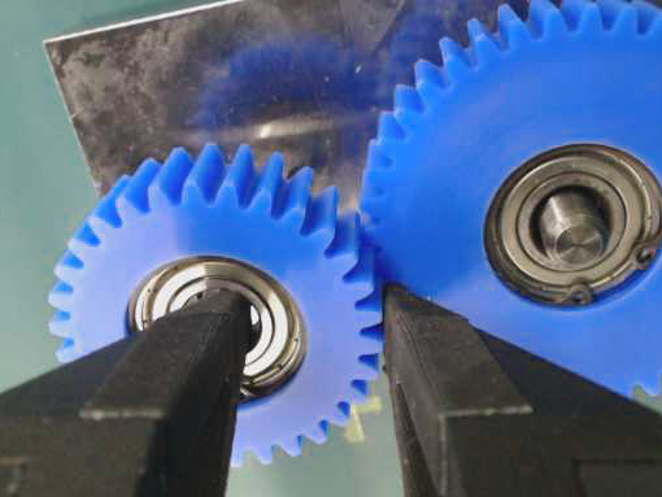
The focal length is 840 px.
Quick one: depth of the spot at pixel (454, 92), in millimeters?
162
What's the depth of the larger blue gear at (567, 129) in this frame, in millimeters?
163
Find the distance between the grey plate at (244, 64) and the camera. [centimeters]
18.4
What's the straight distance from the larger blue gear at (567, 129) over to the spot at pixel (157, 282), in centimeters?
8.5
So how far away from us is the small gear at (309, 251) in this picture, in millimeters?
162
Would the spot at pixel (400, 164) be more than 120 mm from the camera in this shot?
Yes.
